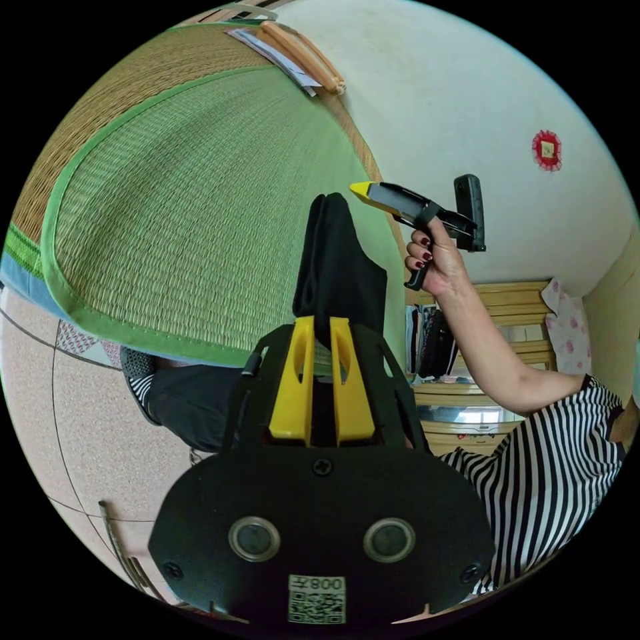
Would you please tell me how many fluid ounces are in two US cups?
There are 16 US fluid ounces in two US cups.

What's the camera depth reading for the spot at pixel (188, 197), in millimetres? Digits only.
139

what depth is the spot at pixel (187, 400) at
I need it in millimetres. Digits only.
297

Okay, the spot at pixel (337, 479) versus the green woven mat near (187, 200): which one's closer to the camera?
spot at pixel (337, 479)

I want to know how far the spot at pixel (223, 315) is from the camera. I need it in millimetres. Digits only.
185

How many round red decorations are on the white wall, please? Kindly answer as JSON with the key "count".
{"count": 1}

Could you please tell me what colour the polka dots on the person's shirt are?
The person's shirt doesn't have polka dots; it has black and white stripes.

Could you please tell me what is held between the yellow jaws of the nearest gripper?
A piece of folded black fabric is held between the yellow jaws of the nearest gripper.

